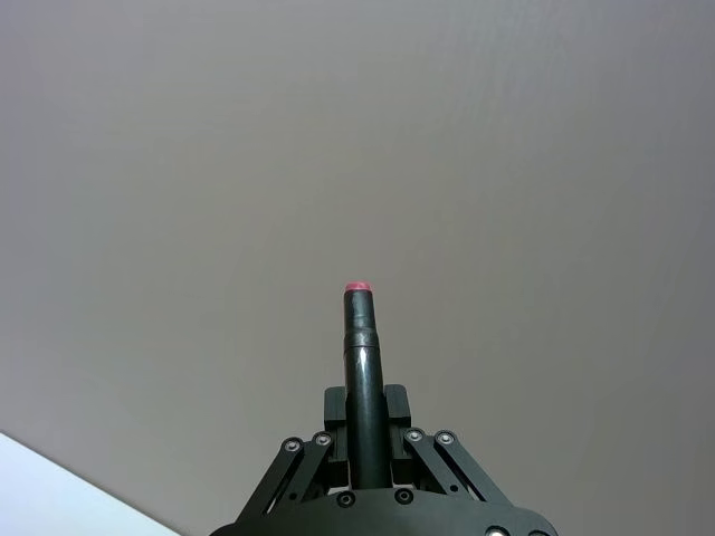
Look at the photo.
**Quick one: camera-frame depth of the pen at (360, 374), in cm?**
About 15.6 centimeters.

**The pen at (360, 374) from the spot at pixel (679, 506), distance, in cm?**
About 20.4 centimeters.

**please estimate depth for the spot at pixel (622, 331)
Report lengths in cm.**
About 23.7 centimeters.

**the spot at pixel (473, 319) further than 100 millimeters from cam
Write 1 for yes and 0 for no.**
1

